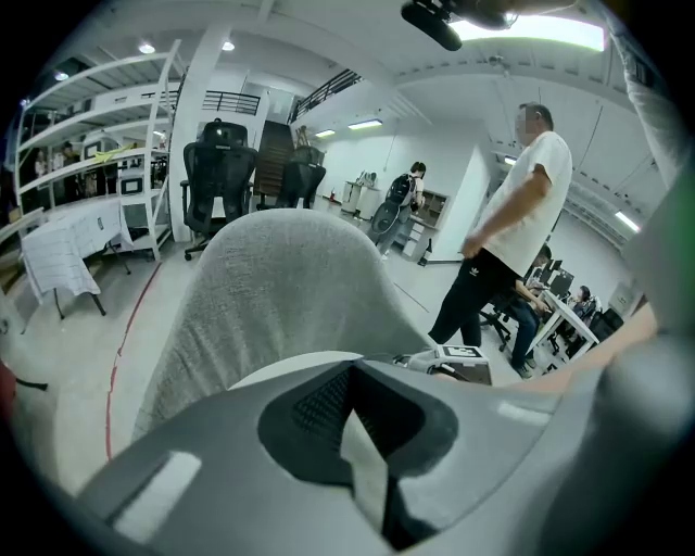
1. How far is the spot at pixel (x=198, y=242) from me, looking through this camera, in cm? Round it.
137 centimetres, roughly.
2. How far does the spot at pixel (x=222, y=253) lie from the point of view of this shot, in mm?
167 millimetres, roughly.
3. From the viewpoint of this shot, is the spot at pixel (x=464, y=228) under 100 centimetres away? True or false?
False.
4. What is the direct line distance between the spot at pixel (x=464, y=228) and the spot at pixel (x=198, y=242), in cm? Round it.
Around 440 centimetres, point to point.
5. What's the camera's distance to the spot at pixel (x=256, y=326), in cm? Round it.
Roughly 23 centimetres.
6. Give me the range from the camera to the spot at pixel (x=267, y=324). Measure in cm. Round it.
The camera is 24 centimetres from the spot at pixel (x=267, y=324).
